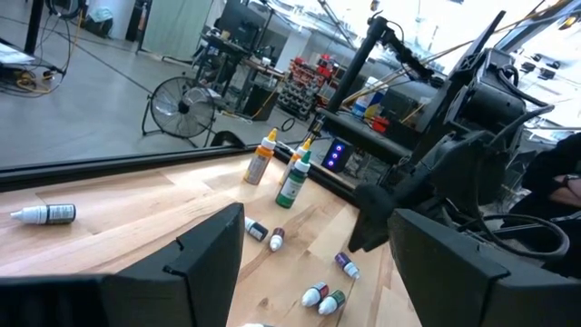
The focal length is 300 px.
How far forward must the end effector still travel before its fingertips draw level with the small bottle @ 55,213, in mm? I'd say 168 mm.
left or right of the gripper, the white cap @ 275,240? For the white cap @ 275,240, it's left.
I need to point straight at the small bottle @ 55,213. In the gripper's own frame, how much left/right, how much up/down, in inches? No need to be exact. Shift 10 in left and 4 in down.
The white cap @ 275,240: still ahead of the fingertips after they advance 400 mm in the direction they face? Nope
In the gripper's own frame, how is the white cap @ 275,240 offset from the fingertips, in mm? You'd move 37 mm left, 194 mm down and 273 mm forward.
